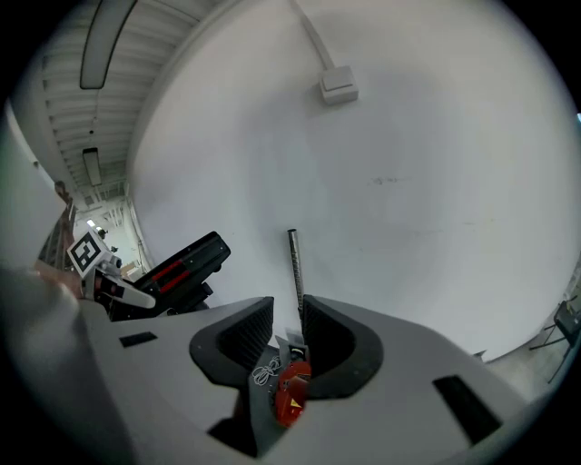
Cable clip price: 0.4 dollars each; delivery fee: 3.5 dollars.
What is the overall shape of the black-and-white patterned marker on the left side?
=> Square
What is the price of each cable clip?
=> 0.4 dollars
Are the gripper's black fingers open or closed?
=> Open
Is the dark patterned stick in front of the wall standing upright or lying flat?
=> Roughly upright
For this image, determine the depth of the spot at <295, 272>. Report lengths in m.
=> around 0.484 metres
